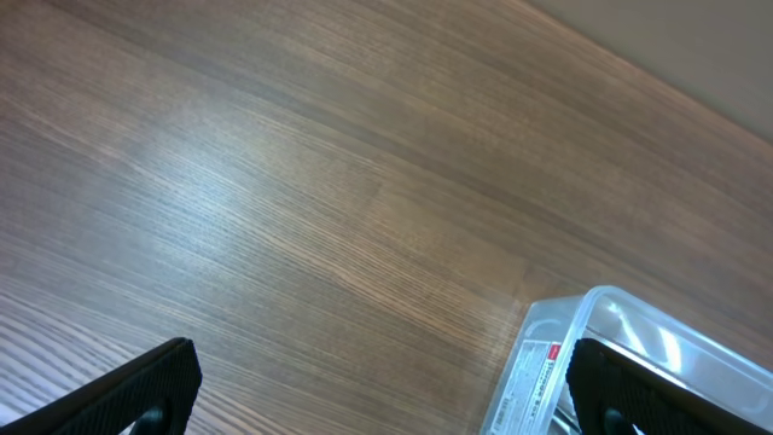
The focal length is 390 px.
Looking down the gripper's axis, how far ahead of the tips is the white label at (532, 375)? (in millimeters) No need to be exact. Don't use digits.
one hundred forty-seven millimetres
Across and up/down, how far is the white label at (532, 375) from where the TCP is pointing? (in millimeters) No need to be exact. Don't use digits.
one hundred thirteen millimetres to the right, one hundred sixty-eight millimetres down
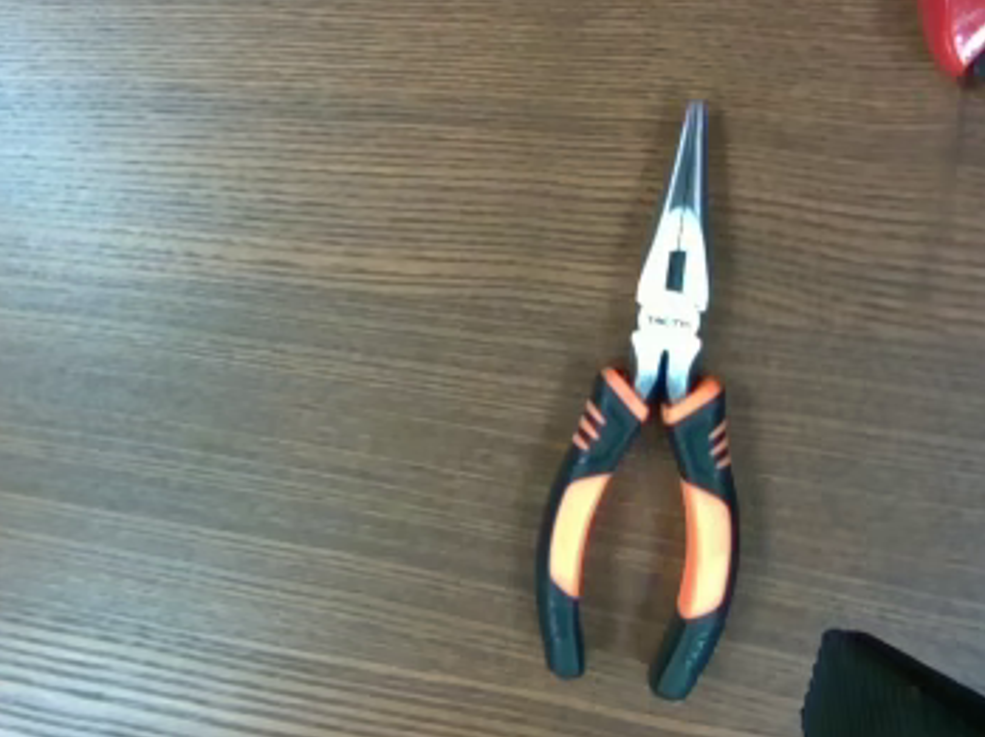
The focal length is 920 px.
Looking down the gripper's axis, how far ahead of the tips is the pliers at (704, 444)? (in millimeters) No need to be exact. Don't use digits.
one hundred forty-one millimetres
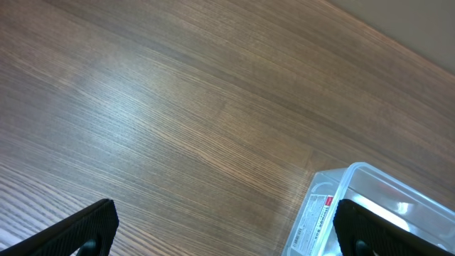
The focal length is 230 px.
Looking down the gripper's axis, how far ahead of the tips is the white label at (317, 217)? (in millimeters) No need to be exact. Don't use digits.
one hundred forty-two millimetres
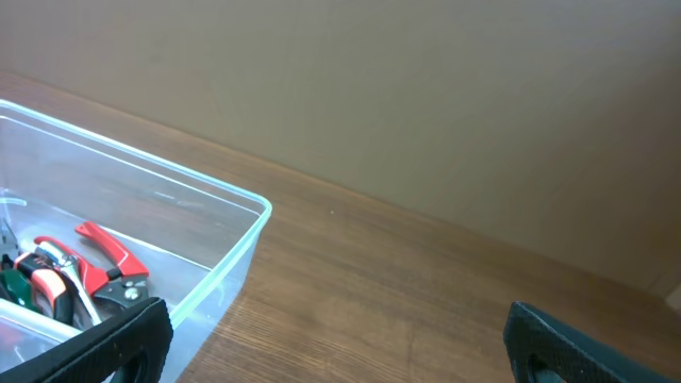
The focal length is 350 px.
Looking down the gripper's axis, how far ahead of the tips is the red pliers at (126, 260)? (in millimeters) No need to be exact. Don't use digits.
one hundred eighty-seven millimetres
